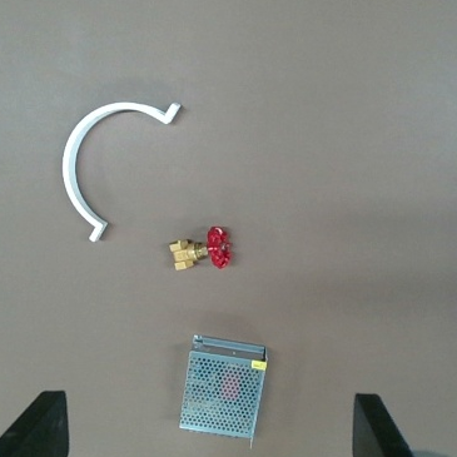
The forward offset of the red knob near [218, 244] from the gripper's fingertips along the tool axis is 42.7 centimetres.
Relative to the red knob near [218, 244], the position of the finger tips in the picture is lower.
